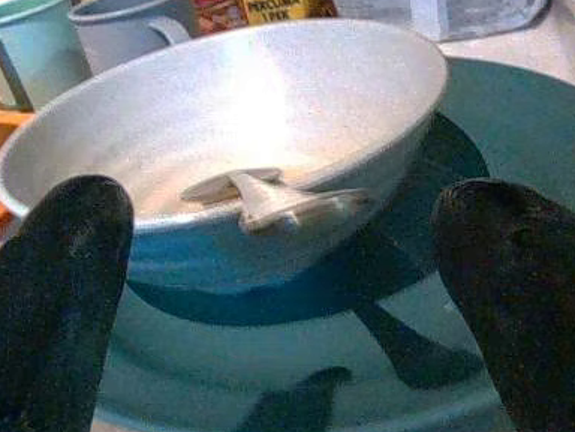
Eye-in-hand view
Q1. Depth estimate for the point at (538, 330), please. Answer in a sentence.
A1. The point at (538, 330) appears at a camera distance of 3.1 inches.

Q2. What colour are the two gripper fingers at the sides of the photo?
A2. Black

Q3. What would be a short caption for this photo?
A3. Gripper reaching toward a bowl

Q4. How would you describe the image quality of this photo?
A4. The image is grainy and somewhat soft, with little fine detail.

